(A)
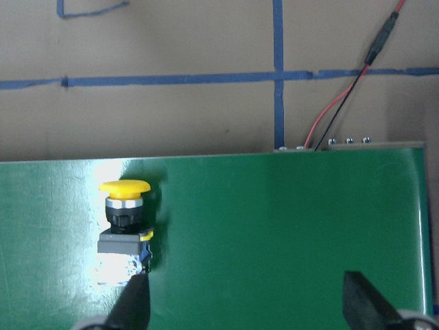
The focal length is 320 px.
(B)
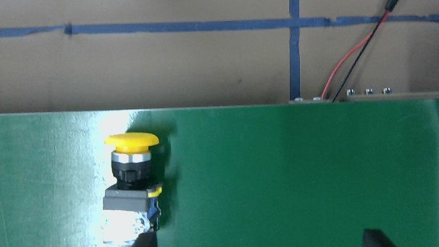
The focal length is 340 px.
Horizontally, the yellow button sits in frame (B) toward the left.
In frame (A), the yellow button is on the left.
